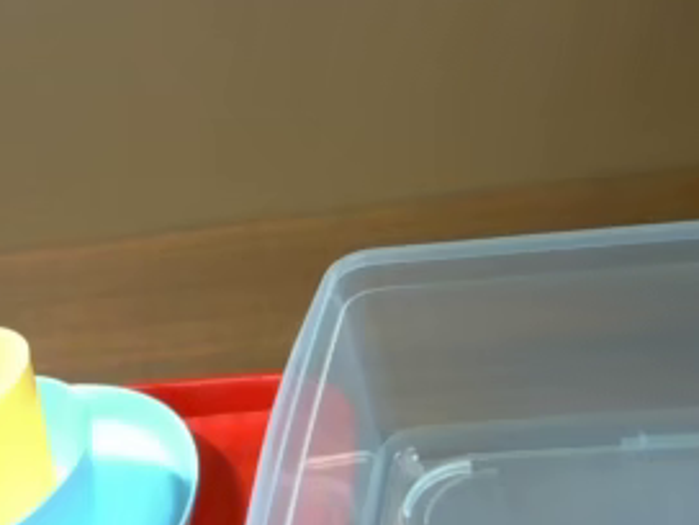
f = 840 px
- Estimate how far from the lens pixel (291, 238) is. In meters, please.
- 0.604 meters.
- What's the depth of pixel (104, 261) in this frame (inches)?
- 24.3 inches.
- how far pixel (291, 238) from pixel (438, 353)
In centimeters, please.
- 27.3 centimeters.
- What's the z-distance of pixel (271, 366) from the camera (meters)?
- 0.464 meters.
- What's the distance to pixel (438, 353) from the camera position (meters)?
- 0.349 meters.
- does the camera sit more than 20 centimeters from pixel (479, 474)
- Yes.
